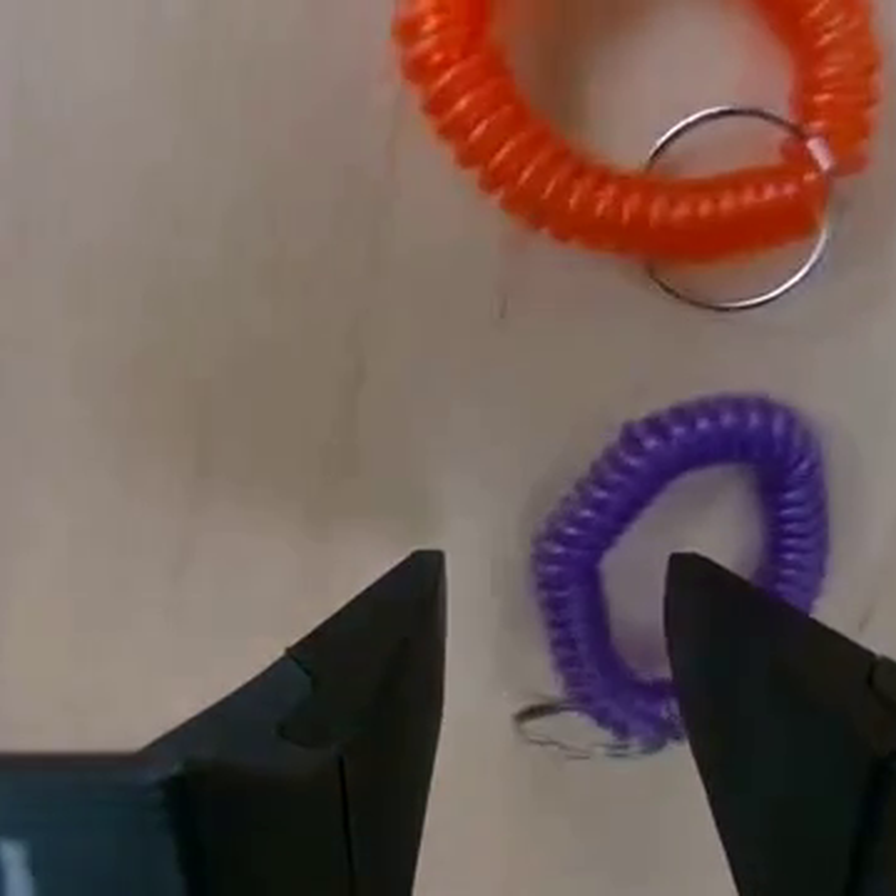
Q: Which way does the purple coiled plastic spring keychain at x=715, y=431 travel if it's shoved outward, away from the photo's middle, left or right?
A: right
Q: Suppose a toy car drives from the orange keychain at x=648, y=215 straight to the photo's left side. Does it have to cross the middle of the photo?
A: yes
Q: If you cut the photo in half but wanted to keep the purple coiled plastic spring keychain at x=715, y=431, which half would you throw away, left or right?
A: left
